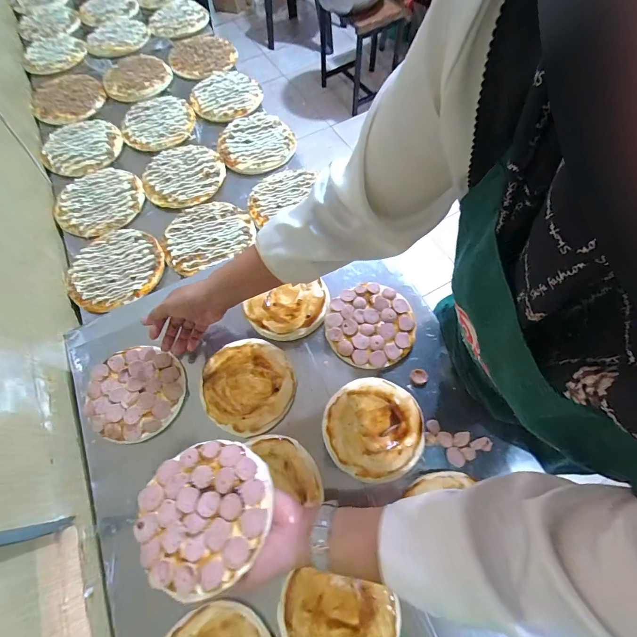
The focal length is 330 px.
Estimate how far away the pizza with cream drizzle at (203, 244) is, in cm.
73.5
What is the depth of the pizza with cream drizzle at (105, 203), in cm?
79.4
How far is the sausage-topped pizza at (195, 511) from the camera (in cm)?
35.9
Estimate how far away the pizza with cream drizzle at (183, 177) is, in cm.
82.0
